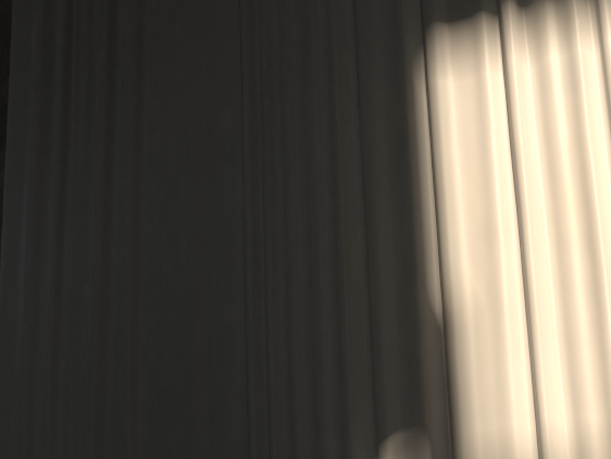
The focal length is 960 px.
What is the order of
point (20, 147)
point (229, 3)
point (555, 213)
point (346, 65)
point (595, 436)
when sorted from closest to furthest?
point (595, 436) → point (555, 213) → point (346, 65) → point (229, 3) → point (20, 147)

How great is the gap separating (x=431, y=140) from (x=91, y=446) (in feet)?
11.7

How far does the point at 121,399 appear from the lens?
7.60 meters

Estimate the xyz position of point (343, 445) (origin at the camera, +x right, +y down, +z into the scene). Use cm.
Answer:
(26, 149, 651)

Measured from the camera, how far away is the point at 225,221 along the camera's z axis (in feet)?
24.4

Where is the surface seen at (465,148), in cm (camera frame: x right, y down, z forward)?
(111, -56, 660)

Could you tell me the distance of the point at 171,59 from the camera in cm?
811

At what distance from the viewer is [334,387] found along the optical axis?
6678mm

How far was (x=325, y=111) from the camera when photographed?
726 cm

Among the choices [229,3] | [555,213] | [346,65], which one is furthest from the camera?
[229,3]

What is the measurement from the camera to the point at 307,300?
22.9 feet

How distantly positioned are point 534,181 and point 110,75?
3.97 m

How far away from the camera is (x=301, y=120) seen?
24.1 feet

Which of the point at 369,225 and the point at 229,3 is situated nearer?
the point at 369,225

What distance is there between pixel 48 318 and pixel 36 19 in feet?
9.37

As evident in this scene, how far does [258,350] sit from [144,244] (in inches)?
58.3

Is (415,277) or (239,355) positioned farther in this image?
(239,355)

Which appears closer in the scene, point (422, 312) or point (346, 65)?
point (422, 312)

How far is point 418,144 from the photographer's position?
679 cm

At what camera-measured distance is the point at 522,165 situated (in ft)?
20.6

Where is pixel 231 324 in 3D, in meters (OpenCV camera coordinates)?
(-0.56, 0.72, 7.22)

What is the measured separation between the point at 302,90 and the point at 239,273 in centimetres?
148

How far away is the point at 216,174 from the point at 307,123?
86 cm
